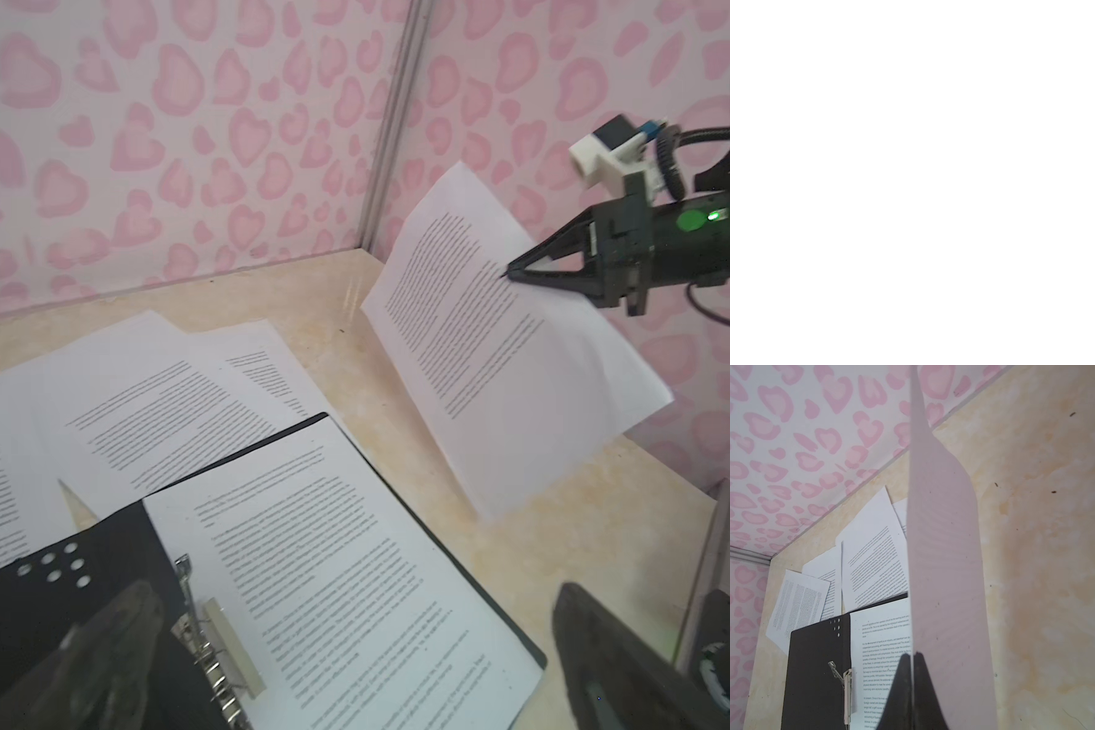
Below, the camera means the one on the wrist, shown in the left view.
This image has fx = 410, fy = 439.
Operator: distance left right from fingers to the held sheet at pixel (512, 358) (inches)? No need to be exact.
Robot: right 6 in
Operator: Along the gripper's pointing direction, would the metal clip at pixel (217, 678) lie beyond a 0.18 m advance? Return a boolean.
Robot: false
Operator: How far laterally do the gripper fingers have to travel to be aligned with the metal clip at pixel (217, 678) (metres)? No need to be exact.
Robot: left 0.09 m
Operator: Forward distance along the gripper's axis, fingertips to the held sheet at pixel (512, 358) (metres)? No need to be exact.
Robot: around 0.28 m
